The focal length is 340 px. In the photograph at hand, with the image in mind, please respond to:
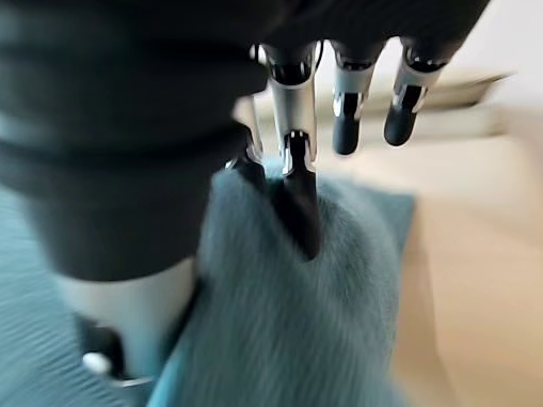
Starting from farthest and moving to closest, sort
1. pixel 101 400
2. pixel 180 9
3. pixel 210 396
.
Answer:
pixel 101 400, pixel 210 396, pixel 180 9

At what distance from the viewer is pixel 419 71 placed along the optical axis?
0.131m

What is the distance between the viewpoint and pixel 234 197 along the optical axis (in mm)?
100

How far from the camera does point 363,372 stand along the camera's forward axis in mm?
91

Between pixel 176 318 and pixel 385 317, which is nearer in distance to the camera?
pixel 176 318

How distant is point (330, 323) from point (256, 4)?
0.080 m

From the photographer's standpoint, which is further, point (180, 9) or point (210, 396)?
point (210, 396)

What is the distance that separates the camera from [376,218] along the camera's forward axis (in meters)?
0.217

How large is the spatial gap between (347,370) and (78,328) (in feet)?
0.230

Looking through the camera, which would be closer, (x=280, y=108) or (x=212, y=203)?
(x=212, y=203)

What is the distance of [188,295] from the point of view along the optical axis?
0.083 metres

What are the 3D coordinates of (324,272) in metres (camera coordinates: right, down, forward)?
(0.018, 0.024, 0.113)

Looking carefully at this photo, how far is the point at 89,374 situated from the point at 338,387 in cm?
7.4

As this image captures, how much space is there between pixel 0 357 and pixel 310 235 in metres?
0.100

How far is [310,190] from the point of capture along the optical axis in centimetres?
11.6

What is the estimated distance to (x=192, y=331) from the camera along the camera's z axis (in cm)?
8.2

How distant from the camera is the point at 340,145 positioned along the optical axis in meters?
0.191

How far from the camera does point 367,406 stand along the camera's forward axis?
8.7cm

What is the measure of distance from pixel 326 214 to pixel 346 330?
5.1cm

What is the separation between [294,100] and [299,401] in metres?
0.099

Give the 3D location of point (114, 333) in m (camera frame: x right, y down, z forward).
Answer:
(-0.038, 0.032, 0.081)

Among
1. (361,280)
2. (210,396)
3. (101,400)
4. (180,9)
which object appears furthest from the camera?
(361,280)

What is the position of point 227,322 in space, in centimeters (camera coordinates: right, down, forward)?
(-1.1, 3.1, 8.6)
